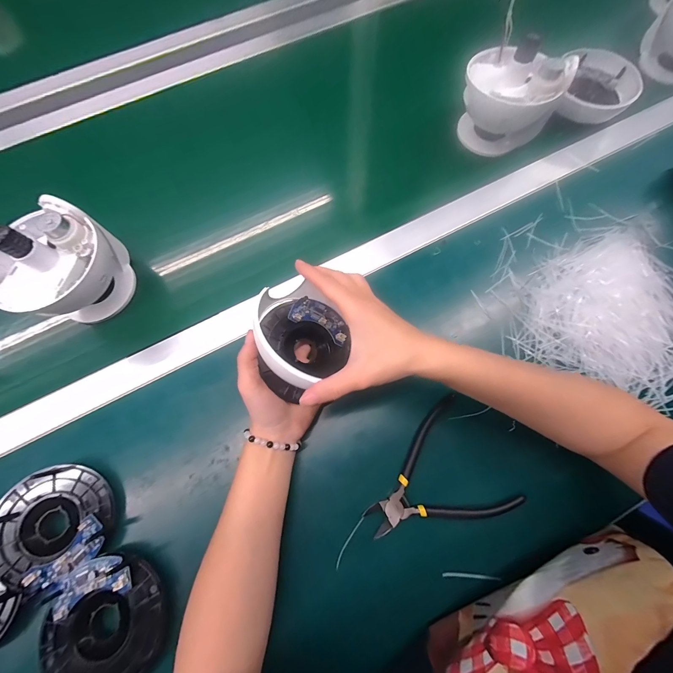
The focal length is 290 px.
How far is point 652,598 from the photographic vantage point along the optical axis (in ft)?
0.532

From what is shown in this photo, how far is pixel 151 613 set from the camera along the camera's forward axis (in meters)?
0.260

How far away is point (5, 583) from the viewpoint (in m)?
0.262

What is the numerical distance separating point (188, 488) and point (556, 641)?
315 millimetres

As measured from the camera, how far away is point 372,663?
259 mm

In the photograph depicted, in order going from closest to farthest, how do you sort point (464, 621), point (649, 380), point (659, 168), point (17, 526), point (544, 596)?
1. point (544, 596)
2. point (464, 621)
3. point (17, 526)
4. point (649, 380)
5. point (659, 168)

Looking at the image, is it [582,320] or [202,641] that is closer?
[202,641]

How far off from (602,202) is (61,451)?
0.716m

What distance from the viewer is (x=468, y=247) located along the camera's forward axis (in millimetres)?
382

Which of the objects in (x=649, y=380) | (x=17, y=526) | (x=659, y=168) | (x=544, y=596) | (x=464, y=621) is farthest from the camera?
(x=659, y=168)

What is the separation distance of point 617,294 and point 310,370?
0.366 meters

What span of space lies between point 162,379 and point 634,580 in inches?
16.33

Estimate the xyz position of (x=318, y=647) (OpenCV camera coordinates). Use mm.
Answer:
(-15, 266, 252)

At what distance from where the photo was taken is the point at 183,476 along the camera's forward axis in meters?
0.306

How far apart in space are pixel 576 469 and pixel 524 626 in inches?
6.31

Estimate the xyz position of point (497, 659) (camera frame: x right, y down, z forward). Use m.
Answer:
(0.100, 0.201, 0.183)

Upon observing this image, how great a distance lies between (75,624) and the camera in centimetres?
25.6

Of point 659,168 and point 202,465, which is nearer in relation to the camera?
point 202,465

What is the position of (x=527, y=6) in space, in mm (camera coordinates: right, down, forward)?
(499, -864, 769)

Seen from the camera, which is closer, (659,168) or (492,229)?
(492,229)

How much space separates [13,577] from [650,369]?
0.663m

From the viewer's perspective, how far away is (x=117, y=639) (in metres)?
0.255

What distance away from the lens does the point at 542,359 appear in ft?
1.098
